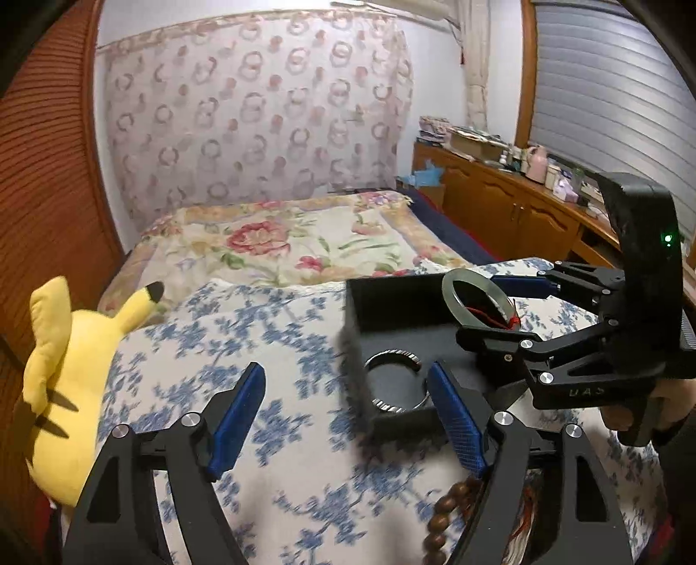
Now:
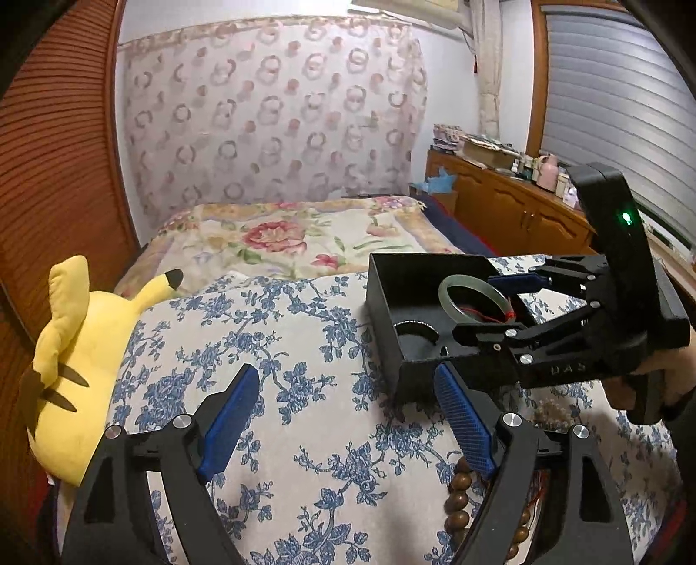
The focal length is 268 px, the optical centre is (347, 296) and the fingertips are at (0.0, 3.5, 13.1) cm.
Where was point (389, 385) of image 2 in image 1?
[367, 423]
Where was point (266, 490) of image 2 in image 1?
[248, 530]
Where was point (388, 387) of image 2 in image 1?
[366, 425]
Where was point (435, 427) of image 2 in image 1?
[415, 465]
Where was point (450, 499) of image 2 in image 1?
[428, 538]
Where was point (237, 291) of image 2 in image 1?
[212, 316]
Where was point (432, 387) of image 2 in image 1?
[413, 422]
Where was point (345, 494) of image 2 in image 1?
[324, 534]
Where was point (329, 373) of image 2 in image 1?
[305, 411]
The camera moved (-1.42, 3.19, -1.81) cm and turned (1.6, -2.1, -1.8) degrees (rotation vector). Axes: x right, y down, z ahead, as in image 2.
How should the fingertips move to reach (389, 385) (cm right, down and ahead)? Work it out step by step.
Same point in image 1: (367, 423)
Lens distortion: too large to triangulate
Estimated depth: about 19.0 cm
Right of the camera: about 3.1 cm
Down from the camera: about 6.6 cm
Offset = (right, down, depth) - fingertips = (3.1, 6.6, 19.0) - (0.0, 3.5, 13.1) = (3.1, 3.1, 5.9) cm
Would closing now pinch that exact spot? no
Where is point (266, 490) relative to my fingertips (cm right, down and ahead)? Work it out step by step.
Same point in image 1: (248, 530)
Lens distortion: too large to triangulate
Estimated depth: about 13.2 cm
Right of the camera: about -5.2 cm
Down from the camera: about 12.4 cm
Offset = (right, down, depth) - fingertips = (-5.2, 12.4, 13.2) - (0.0, 3.5, 13.1) = (-5.2, 8.9, 0.1) cm
Would closing now pinch that exact spot? no
